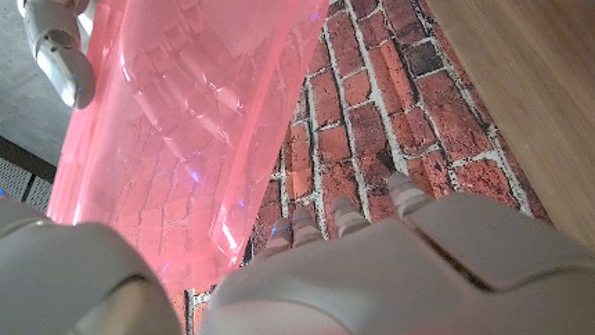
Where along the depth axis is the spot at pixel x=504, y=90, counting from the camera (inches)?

17.6 in

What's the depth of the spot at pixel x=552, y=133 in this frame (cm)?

36.6 cm

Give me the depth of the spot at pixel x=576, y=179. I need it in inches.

13.7 in

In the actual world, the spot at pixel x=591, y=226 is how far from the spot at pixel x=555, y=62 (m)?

0.156 m

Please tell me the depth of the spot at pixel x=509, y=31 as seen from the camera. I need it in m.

0.392 m

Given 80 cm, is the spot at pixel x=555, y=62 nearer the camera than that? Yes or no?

yes

